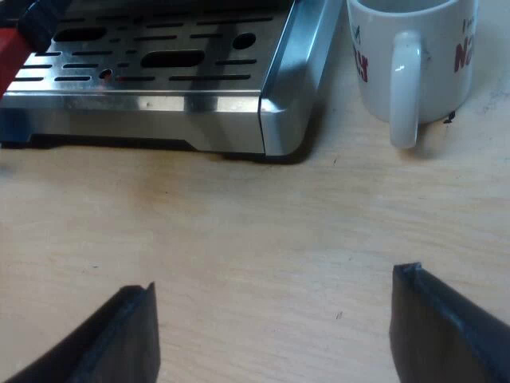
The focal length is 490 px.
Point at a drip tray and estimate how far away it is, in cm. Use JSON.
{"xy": [160, 73], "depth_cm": 37.7}
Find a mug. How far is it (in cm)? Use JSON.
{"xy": [410, 55], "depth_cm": 28.1}
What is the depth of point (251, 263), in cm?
32.8
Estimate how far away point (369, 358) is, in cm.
27.4
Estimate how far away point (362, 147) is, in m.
0.359
